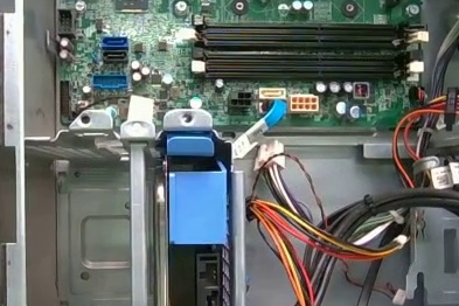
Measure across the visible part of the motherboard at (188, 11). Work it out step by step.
True span ≈ 24.4 cm
Edge pixels: (57, 11), (419, 11)
Span in the image = 419 - 57 = 362 px
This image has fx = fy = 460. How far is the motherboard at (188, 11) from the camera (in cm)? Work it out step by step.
Distance = focal length * true span / span in the image = 460 * 24.4 / 362 = 31.0 cm
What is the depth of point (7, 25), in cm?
15.4
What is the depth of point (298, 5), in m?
0.306
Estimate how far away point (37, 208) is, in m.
0.268
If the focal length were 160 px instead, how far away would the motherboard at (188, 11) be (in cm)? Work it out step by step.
Distance = focal length * true span / span in the image = 160 * 24.4 / 362 = 10.8 cm
